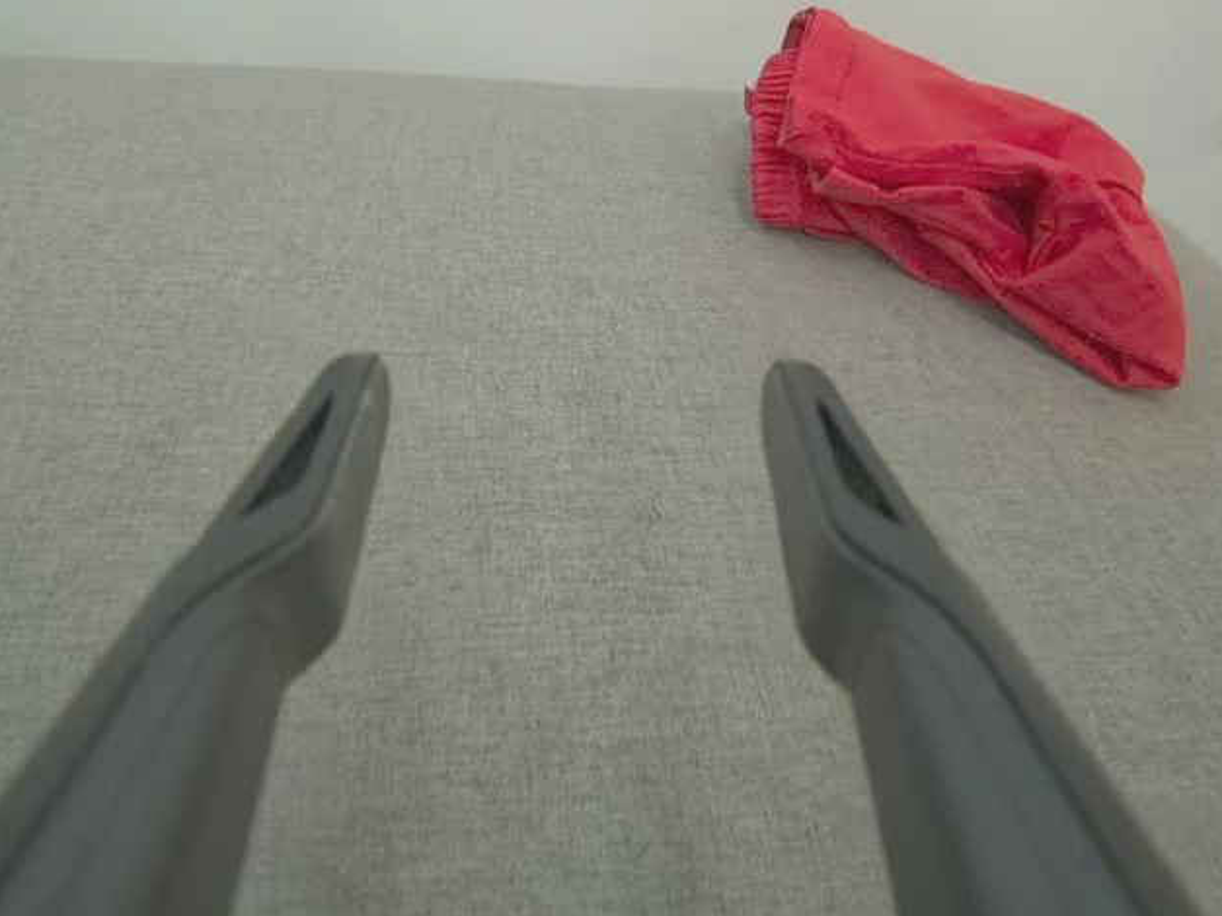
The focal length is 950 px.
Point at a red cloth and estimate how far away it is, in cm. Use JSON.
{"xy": [920, 164], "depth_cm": 30.0}
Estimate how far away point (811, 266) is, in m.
0.319
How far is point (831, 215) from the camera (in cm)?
32.7
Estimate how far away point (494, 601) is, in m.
0.199
